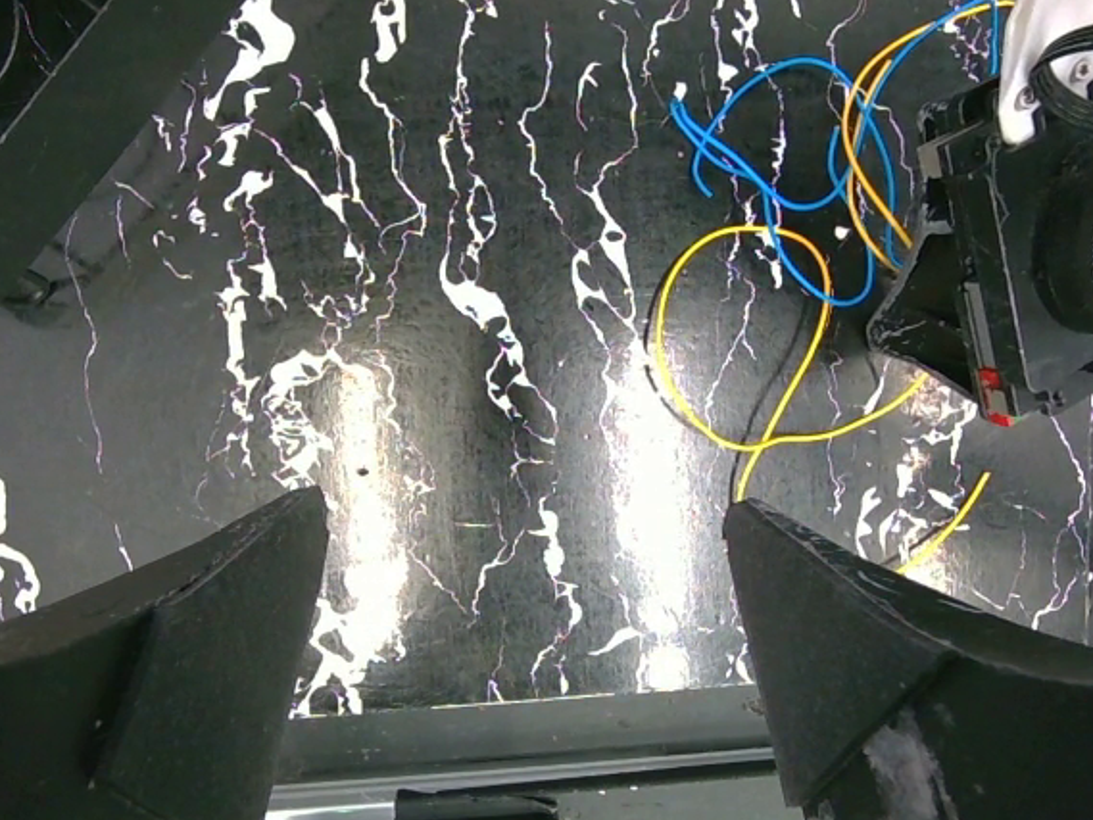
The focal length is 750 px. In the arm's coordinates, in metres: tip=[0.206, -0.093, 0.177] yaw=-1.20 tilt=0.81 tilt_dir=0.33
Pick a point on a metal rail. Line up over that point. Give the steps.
Metal rail: at (500, 755)
Going straight down, the gripper lands at: (514, 439)
Error right in the image ≈ -0.004 m
Error up in the image ≈ -0.145 m
Image right, in the arm's axes = (cos(yaw), sin(yaw)) = (cos(-1.20), sin(-1.20)) = (0.362, -0.932)
Image up, in the arm's axes = (-sin(yaw), cos(yaw)) = (0.932, 0.362)
Move = error right × image right + error up × image up = -0.004 × (0.362, -0.932) + (-0.145) × (0.932, 0.362) = (-0.137, -0.049) m
Goal = tip + move = (0.206, -0.093) + (-0.137, -0.049) = (0.069, -0.142) m
Distance to move = √((-0.137)² + (-0.049)²) = 0.145 m
Lined up before the move (within 0.02 m)? 0.145 ≥ 0.02, so no
